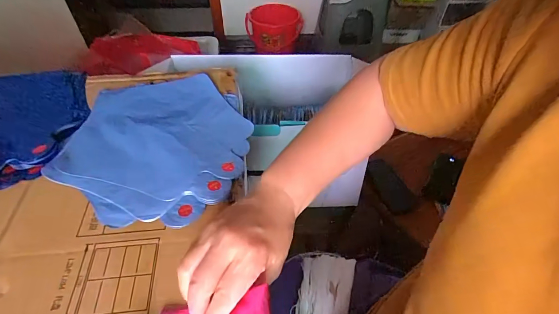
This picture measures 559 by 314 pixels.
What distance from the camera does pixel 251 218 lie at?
10.39 inches

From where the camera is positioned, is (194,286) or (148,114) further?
(148,114)

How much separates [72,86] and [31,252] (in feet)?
0.932

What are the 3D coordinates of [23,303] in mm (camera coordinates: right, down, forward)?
(-232, 133, 276)

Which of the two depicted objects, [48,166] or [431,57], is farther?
[48,166]

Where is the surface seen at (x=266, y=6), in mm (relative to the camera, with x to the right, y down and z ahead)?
(-85, -970, 1971)

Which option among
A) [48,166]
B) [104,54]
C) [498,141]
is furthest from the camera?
[104,54]

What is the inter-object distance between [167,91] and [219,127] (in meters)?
0.126

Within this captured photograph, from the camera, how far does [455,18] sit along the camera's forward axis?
88.01 inches

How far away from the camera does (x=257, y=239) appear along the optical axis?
0.248 meters

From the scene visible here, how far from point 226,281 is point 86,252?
6.61 inches

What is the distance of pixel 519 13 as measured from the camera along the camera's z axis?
0.655ft

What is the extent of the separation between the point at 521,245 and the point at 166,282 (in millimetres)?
280

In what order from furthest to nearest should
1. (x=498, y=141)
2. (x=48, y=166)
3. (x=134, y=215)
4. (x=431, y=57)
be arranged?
1. (x=48, y=166)
2. (x=134, y=215)
3. (x=431, y=57)
4. (x=498, y=141)

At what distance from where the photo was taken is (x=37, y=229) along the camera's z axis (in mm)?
324

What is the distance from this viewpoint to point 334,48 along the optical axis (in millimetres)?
2157

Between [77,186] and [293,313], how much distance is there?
35.7 cm

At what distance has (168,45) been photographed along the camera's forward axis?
1.100m

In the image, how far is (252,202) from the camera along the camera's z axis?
11.15 inches

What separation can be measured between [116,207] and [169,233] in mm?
71

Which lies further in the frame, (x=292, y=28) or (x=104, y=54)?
(x=292, y=28)

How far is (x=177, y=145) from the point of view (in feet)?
1.307

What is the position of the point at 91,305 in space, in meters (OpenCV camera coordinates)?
(-0.171, 0.135, 0.277)
